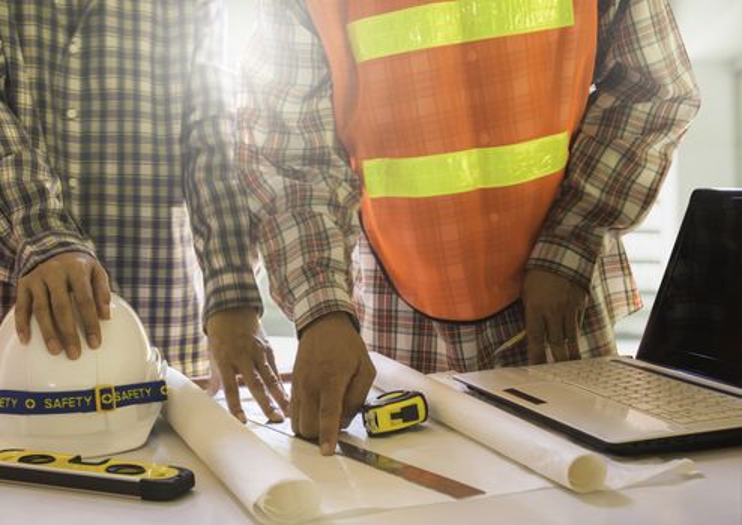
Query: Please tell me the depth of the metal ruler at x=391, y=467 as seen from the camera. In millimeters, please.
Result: 1436
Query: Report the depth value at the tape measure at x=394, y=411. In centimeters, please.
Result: 156.6
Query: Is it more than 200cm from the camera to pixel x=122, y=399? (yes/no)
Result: No.
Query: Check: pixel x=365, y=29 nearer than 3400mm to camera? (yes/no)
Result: Yes.
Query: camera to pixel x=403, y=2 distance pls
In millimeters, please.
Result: 1941
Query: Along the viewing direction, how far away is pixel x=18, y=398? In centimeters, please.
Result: 149.0
